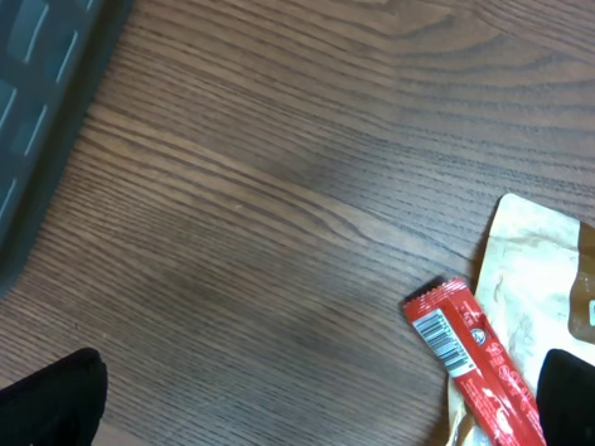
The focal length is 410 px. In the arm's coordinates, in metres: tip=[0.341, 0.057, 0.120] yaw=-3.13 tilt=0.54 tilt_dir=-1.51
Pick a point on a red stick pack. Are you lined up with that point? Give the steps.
Red stick pack: pixel (445, 315)
Spot straight below the gripper: (321, 309)
Offset right in the picture ≈ 0.062 m
Offset up in the picture ≈ -0.001 m
Picture right, in the arm's axes = (cos(yaw), sin(yaw)) = (cos(-3.13), sin(-3.13)) = (-1.000, -0.012)
Picture up, in the arm's axes = (-sin(yaw), cos(yaw)) = (0.012, -1.000)
Move = offset right * picture right + offset up * picture up = 0.062 * (-1.000, -0.012) + (-0.001) * (0.012, -1.000) = (-0.062, 0.000) m
New position = tip + move = (0.341, 0.057) + (-0.062, 0.000) = (0.279, 0.057) m
Distance to move = sqrt((-0.062)^2 + 0.000^2) = 0.062 m
Lined up (within 0.02 m)? 0.062 >= 0.02, so no
